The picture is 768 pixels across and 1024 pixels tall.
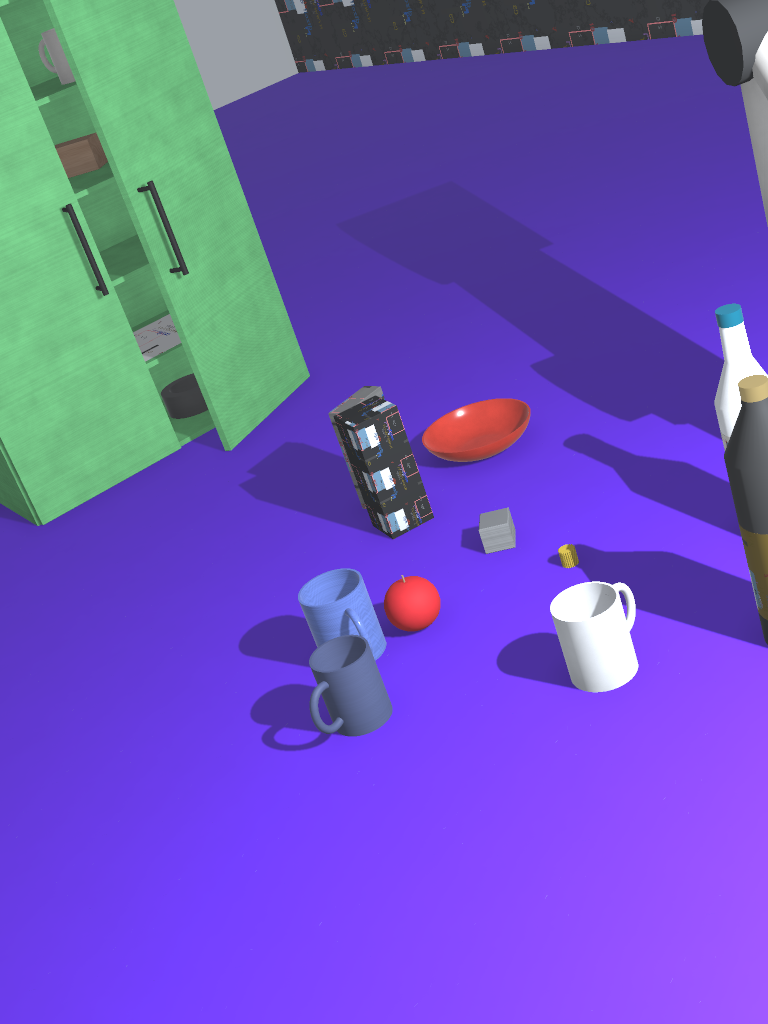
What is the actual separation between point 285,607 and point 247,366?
2.486 ft

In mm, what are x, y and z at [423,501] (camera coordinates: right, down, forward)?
(58, -16, 2009)

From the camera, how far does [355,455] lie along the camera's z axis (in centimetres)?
197.5

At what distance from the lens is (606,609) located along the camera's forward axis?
155.8cm

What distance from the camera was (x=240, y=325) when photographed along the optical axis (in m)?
2.539

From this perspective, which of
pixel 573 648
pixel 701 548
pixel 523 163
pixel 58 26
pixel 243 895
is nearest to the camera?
pixel 243 895

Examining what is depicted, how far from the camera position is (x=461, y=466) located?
7.056 ft

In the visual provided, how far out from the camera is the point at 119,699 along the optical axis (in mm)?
1846

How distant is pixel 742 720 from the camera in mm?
1412

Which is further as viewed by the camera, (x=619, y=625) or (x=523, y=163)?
(x=523, y=163)

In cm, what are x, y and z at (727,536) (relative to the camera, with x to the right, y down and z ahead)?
(43.7, 3.1, 173.0)

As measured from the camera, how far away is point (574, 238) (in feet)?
9.774

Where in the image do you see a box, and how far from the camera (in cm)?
[384, 466], 196.3 cm

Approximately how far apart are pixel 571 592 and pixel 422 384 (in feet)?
3.337

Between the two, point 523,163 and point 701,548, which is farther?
point 523,163

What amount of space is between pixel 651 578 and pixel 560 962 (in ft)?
2.014

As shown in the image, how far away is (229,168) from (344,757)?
134.7 cm

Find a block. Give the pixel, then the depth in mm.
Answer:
[497, 530], 1861 mm

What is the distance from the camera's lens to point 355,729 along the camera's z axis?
1.595m
